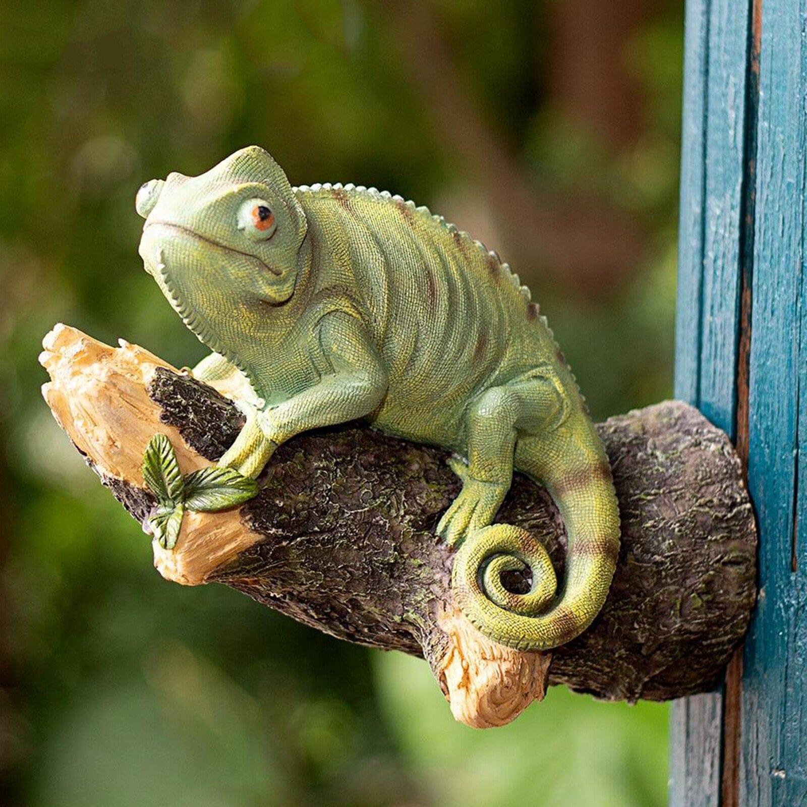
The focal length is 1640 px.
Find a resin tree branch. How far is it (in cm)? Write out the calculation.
Location: (394, 554)
Edge pixels: (60, 423), (747, 612)
Size in the image = sqrt((747 - 60)**2 + (612 - 423)**2) = 713 px
Real size ~ 19.9 cm
Depth = focal length * real size / size in the image = 1640 * 19.9 / 713 = 45.8 cm
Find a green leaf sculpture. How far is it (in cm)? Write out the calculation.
Location: (187, 490)
Edge pixels: (146, 485), (255, 494)
Size in the image = sqrt((255 - 146)**2 + (494 - 485)**2) = 109 px
Real size ~ 2.9 cm
Depth = focal length * real size / size in the image = 1640 * 2.9 / 109 = 43.6 cm
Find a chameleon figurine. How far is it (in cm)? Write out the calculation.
Location: (394, 364)
Edge pixels: (172, 174), (612, 570)
Size in the image = sqrt((612 - 172)**2 + (570 - 174)**2) = 592 px
Real size ~ 16.3 cm
Depth = focal length * real size / size in the image = 1640 * 16.3 / 592 = 45.2 cm
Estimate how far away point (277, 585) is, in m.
0.462
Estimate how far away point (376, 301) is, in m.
0.453
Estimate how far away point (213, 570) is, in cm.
44.1
